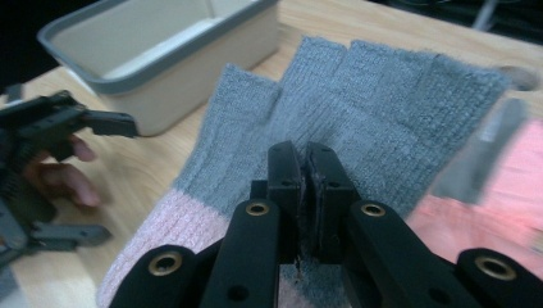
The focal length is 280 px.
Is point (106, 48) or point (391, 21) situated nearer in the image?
point (106, 48)

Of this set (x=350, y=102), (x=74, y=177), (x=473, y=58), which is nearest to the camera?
(x=350, y=102)

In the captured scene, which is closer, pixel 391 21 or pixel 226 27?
pixel 226 27

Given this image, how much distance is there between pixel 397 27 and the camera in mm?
430

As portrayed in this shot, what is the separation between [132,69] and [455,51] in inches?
18.34

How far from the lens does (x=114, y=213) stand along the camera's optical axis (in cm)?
27.4

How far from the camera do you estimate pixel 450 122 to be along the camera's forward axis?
0.083 m

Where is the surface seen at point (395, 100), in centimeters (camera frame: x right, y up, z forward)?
(4.2, 1.8, 9.3)

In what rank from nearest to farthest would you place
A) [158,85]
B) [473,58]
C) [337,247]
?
[337,247] < [158,85] < [473,58]

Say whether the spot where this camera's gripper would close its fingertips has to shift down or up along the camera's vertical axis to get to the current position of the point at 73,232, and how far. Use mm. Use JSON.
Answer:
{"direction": "down", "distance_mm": 45}

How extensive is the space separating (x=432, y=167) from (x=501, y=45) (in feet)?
1.386

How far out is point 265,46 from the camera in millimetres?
390

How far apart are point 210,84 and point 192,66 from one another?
1.64 inches

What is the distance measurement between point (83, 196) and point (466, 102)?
29.0 centimetres

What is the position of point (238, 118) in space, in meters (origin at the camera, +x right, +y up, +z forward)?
(-0.014, 0.015, 0.120)

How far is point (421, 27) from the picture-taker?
424 mm

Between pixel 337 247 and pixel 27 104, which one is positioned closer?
pixel 337 247

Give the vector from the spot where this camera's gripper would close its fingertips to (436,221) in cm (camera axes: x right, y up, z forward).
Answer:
(10.9, -4.2, 8.5)

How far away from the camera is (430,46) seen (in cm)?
39.2

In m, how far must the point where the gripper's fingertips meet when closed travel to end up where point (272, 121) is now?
0.022

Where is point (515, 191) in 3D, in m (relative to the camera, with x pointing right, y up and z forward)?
(0.177, -0.028, 0.201)

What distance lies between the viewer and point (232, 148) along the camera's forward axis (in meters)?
0.115

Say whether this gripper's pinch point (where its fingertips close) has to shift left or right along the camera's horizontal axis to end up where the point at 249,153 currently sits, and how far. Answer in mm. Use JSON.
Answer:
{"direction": "left", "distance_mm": 18}

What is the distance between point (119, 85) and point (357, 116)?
242 mm

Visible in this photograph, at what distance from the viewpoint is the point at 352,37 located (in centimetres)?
42.4

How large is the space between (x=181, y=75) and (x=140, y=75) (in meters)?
0.048

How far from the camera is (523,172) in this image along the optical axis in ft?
0.674
